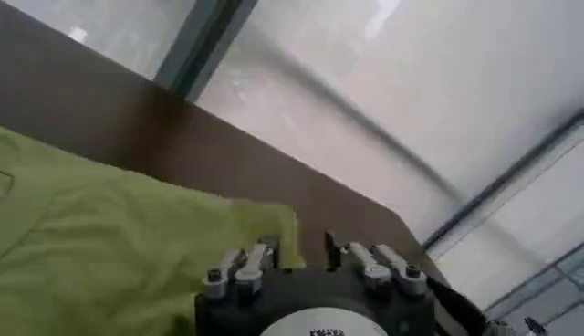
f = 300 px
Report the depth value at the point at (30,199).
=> Approx. 204 millimetres.
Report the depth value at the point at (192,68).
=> Approx. 672 millimetres.
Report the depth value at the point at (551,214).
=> Approx. 1500 millimetres.
